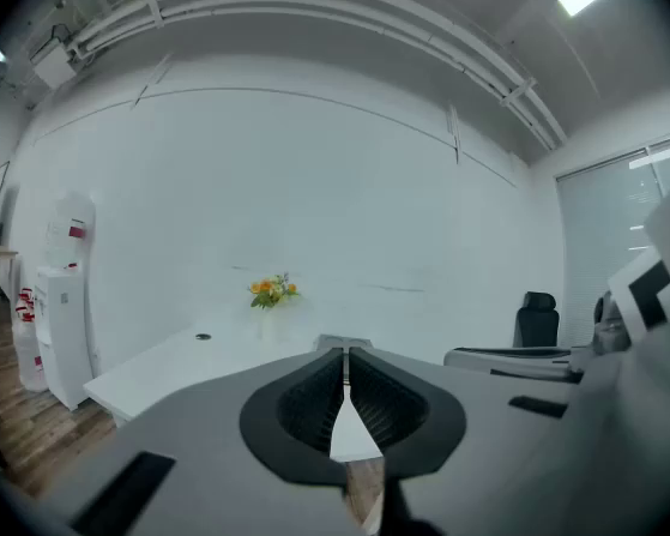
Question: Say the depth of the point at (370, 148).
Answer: From where the picture was taken, the point at (370, 148) is about 35.2 in away.

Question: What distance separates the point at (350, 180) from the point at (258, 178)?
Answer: The direct distance between the point at (350, 180) and the point at (258, 178) works out to 18.0 in.

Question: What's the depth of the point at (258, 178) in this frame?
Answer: The scene depth at the point at (258, 178) is 30.9 in.

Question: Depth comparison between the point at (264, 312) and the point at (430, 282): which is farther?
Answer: Checking the point at (264, 312) against the point at (430, 282), the farther from the camera turns out to be the point at (430, 282).

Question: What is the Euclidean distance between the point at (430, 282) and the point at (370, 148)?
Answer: The real-world distance between the point at (430, 282) and the point at (370, 148) is approximately 32.9 in.

